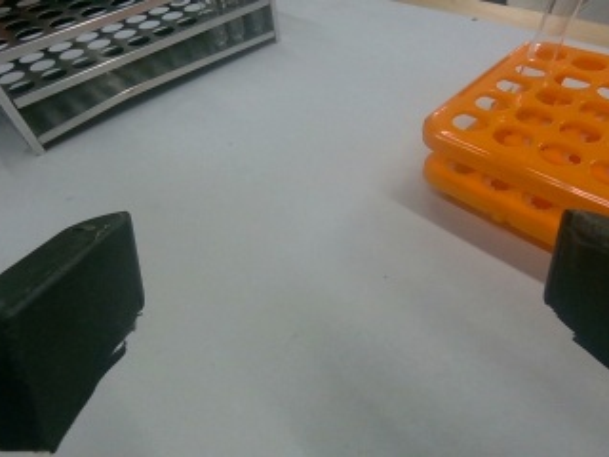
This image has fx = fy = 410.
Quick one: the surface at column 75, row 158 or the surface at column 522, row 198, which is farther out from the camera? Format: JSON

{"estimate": "surface at column 75, row 158"}

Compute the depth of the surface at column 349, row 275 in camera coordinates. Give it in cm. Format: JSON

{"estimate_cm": 20.6}

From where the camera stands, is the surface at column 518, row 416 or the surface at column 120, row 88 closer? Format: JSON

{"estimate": "surface at column 518, row 416"}

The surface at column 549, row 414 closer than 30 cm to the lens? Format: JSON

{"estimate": true}

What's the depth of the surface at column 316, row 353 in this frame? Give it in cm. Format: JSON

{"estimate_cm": 17.9}

